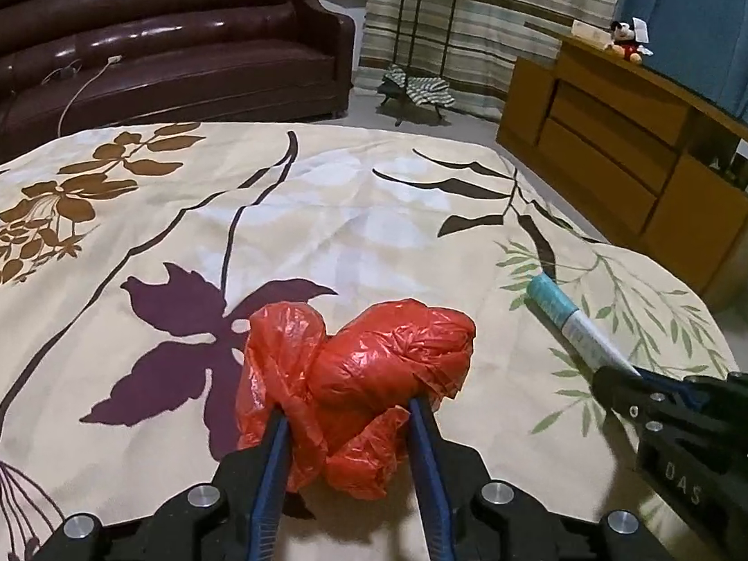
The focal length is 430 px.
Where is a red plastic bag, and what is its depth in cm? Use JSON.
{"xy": [344, 386], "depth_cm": 10.9}
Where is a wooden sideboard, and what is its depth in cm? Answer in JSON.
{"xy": [625, 143], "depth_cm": 123.3}
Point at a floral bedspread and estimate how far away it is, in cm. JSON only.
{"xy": [25, 348], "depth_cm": 16.2}
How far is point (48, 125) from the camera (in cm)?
118.8
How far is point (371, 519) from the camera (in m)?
0.135
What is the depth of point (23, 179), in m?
0.286
